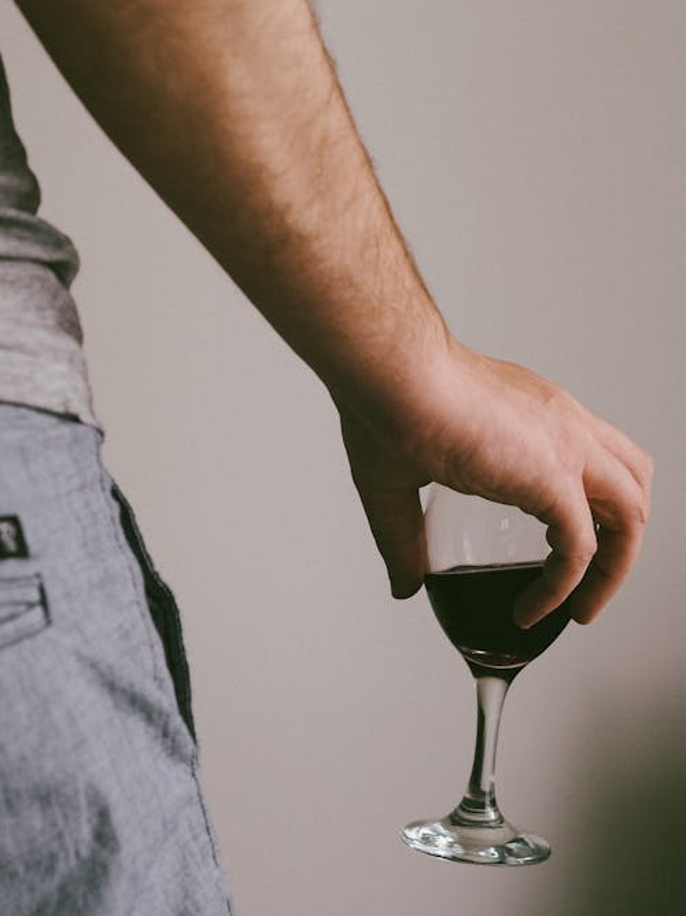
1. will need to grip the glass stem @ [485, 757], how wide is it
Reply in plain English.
Something like 0.9 centimetres.
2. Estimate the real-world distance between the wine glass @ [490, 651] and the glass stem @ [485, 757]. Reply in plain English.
It's about 4.5 centimetres.
